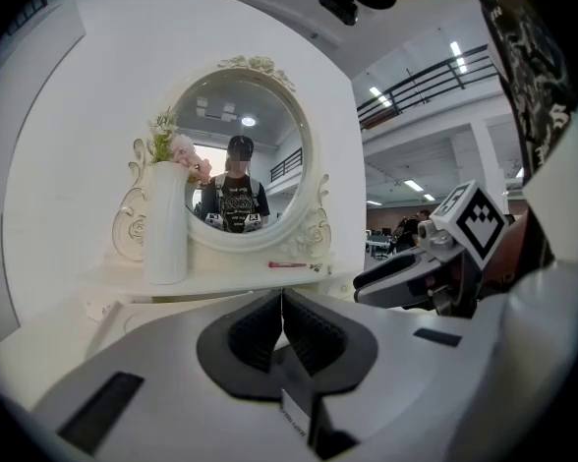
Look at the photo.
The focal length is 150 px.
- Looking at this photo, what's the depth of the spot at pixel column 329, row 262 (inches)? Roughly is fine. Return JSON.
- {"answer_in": 20}
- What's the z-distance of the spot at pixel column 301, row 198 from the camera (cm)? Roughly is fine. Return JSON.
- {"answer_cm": 48}
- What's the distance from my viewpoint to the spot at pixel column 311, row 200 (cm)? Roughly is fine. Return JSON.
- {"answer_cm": 49}
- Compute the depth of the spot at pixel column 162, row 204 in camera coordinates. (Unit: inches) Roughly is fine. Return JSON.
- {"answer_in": 9}
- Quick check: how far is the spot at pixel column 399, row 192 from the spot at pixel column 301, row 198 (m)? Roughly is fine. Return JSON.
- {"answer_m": 5.56}
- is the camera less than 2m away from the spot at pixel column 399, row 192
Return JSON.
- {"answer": false}
